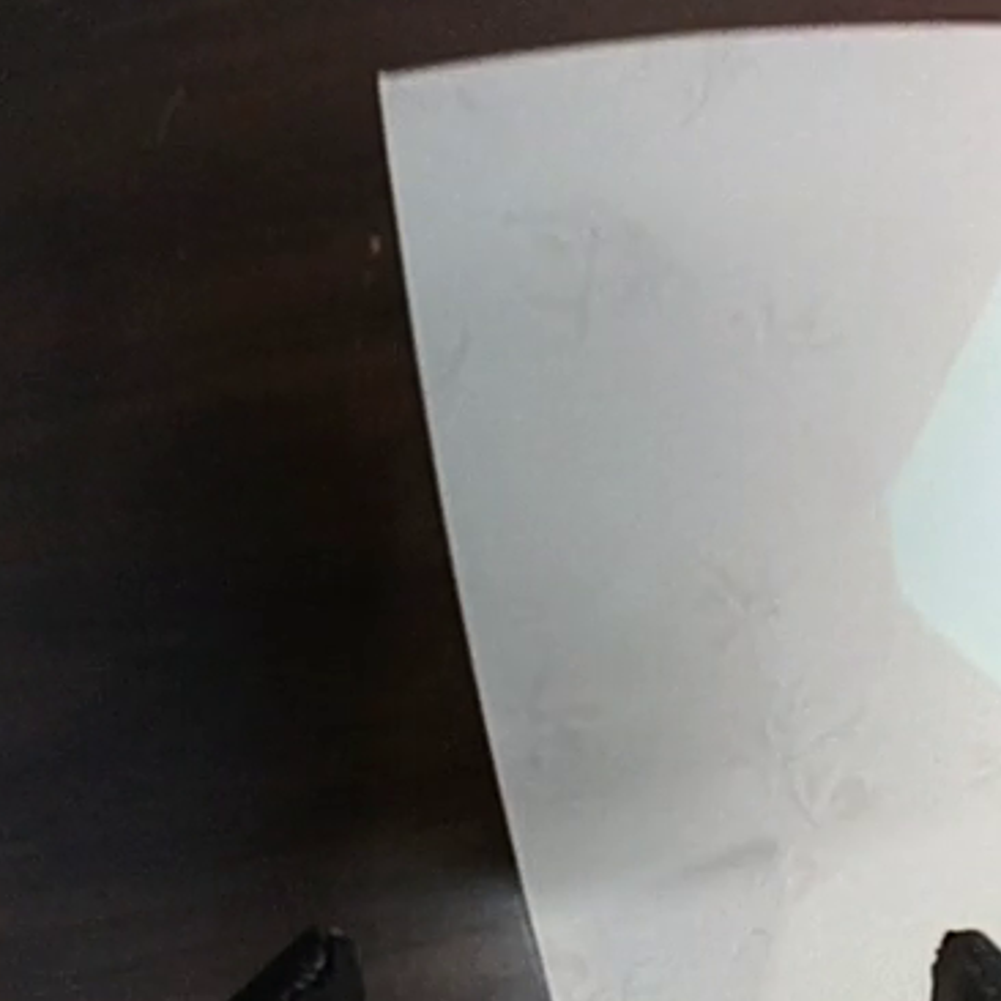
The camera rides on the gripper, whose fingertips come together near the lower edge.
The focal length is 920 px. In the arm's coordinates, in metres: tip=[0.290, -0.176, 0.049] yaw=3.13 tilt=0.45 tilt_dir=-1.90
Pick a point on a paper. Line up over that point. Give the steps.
Paper: pixel (961, 477)
Where the gripper would land: (608, 859)
Offset right in the picture ≈ 0.054 m
Offset up in the picture ≈ 0.058 m
Picture right, in the arm's axes = (cos(yaw), sin(yaw)) = (cos(3.13), sin(3.13)) = (-1.000, 0.012)
Picture up, in the arm's axes = (-sin(yaw), cos(yaw)) = (-0.012, -1.000)
Move = offset right · picture right + offset up · picture up = 0.054 · (-1.000, 0.012) + 0.058 · (-0.012, -1.000) = (-0.055, -0.057) m
Goal = tip + move = (0.290, -0.176) + (-0.055, -0.057) = (0.235, -0.233) m
Length of the move = √((-0.055)² + (-0.057)²) = 0.079 m
Lined up to begin with (within 0.02 m)? 0.079 ≥ 0.02, so no
